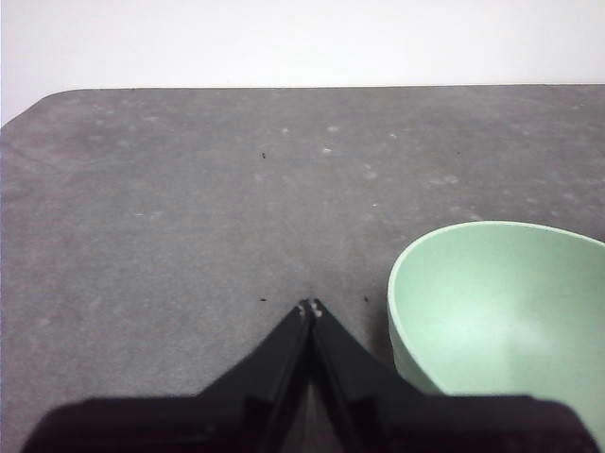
Straight-line distance, the point at (560, 388) to the green bowl at pixel (501, 312)? Answer in cm.
=> about 5.1 cm
How far back from the lens is the point at (125, 375)? Answer in cm.
=> about 25.6 cm
Distance of the green bowl at pixel (501, 312) from the lens? Answer in cm.
=> about 26.8 cm
